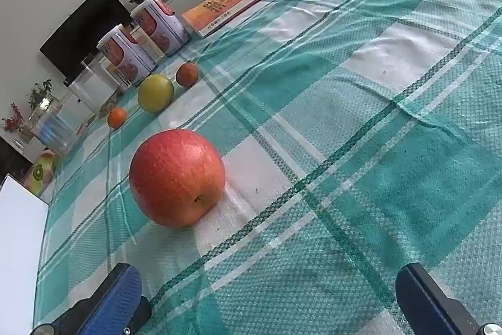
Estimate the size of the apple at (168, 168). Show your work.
Physical span ~ 6.5 cm
Opposite edges: (144, 141), (208, 212)
Span in the image = sqrt((208 - 144)**2 + (212 - 141)**2) = 96 px
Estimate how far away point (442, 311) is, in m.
0.074
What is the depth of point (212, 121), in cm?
30.0
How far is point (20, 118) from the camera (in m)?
2.382
